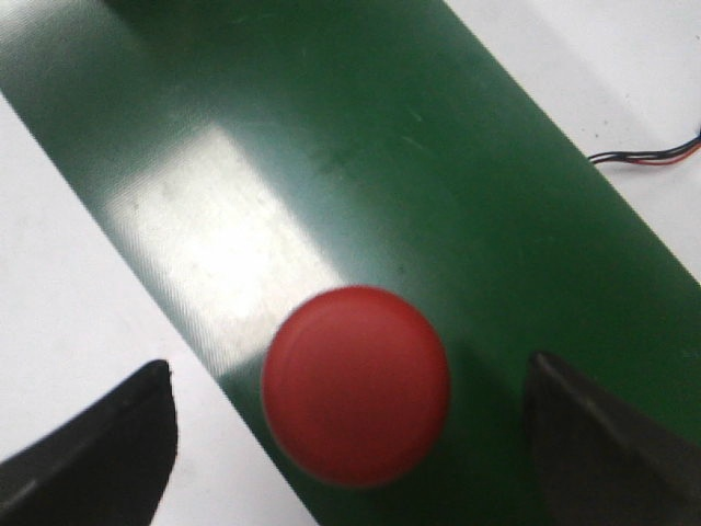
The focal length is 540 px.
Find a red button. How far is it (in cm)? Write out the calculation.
Pixel: (356, 380)
Opposite edges: (355, 286), (355, 486)
Size in pixels = 486 - 286 = 200 px
Actual size ≈ 3.9 cm
Depth = focal length · actual size / size in pixels = 540 · 3.9 / 200 = 10.5 cm
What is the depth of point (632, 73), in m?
0.273
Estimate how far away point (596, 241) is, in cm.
18.9
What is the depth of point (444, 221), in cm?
19.1
